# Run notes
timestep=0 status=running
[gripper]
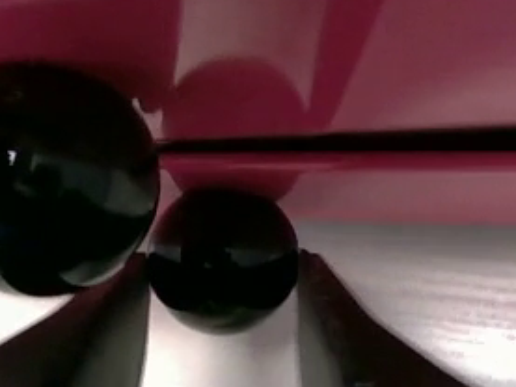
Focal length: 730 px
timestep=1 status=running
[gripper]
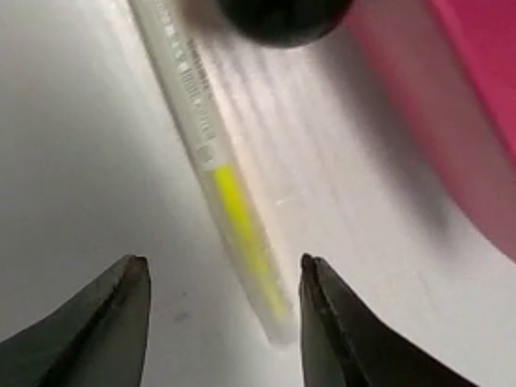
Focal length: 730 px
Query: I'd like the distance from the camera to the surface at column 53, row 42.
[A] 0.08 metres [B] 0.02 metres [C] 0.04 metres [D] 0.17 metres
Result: D
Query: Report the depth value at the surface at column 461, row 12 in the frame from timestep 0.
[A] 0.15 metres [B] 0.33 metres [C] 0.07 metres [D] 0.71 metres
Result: C
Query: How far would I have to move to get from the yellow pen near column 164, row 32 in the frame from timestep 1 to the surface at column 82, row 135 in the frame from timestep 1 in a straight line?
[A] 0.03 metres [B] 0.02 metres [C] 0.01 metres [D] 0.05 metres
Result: A
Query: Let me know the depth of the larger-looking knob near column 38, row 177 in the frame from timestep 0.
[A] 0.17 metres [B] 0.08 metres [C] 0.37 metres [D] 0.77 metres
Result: B
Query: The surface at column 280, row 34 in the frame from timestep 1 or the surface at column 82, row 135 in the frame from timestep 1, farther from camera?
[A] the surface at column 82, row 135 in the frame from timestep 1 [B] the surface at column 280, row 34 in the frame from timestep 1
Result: A
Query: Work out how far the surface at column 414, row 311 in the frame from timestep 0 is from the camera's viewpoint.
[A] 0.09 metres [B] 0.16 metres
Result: B
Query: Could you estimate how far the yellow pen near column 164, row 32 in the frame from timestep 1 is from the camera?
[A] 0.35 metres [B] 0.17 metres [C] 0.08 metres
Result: B
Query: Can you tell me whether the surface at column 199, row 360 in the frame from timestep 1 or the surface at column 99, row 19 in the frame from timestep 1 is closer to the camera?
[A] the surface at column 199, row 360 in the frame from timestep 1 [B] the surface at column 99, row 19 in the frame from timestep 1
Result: B
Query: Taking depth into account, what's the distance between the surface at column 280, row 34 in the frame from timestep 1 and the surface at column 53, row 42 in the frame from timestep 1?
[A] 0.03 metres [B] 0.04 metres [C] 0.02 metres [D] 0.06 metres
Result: D
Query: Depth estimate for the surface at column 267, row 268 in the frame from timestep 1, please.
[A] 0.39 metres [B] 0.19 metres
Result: B
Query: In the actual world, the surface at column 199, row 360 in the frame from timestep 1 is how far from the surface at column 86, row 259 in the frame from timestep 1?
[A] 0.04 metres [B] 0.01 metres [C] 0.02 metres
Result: A
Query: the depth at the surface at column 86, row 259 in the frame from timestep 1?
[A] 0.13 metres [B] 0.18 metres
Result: B
